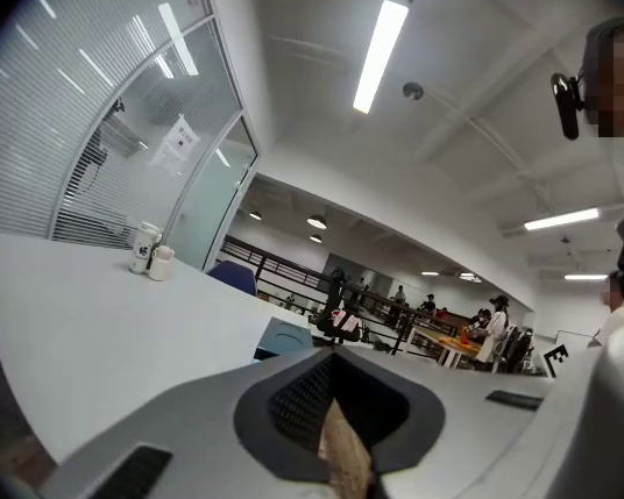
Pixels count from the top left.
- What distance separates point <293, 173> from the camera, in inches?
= 102.2
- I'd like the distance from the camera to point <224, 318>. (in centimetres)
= 52.8
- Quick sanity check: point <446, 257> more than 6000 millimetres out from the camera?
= No
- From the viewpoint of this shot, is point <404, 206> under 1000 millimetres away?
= No
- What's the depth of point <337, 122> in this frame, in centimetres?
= 258.5
